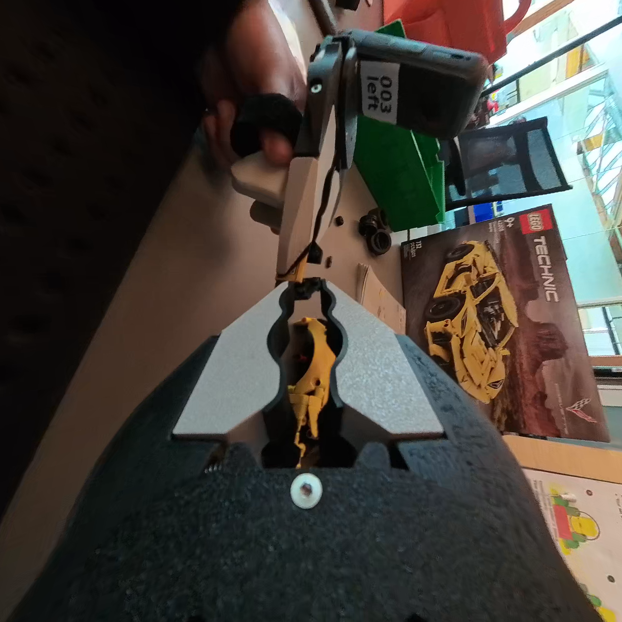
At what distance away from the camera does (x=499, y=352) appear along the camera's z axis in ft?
1.465

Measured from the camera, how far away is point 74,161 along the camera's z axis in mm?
134

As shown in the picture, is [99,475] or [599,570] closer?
[99,475]

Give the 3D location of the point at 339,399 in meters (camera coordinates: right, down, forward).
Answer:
(0.008, 0.024, 0.071)

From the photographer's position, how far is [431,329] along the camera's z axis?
51.7 cm

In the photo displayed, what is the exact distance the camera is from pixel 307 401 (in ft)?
0.715

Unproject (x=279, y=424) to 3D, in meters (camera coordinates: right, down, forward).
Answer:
(-0.009, 0.033, 0.075)

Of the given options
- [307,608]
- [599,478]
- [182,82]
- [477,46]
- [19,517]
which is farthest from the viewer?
[477,46]

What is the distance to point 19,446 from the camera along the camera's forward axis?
11.1cm

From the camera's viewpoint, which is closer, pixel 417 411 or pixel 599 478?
pixel 417 411

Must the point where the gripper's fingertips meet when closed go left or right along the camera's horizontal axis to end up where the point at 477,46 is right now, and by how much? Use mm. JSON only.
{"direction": "right", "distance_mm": 458}

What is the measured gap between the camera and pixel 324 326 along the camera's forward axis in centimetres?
25.2

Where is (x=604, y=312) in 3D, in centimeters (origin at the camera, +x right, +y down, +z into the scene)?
(398.1, 1.5, 353.8)

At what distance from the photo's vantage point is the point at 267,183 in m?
0.153

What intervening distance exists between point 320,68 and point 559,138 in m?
6.084

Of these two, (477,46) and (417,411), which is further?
(477,46)

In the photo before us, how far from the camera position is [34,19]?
13.0 centimetres

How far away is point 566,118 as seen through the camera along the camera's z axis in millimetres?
4147

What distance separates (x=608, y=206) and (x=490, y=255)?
5057 mm

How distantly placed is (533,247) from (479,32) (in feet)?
2.214

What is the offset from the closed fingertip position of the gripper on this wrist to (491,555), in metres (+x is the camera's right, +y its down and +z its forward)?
(0.030, 0.054, -0.110)

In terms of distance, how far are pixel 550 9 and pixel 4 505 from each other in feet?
19.961

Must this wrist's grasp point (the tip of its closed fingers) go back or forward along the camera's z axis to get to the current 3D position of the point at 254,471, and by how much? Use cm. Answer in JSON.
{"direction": "back", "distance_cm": 9.9}

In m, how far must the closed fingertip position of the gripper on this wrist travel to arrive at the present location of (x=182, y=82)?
0.183

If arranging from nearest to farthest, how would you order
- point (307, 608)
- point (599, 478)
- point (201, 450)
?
point (307, 608) < point (201, 450) < point (599, 478)

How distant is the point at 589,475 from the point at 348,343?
49.7cm

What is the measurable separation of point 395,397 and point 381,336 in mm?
27
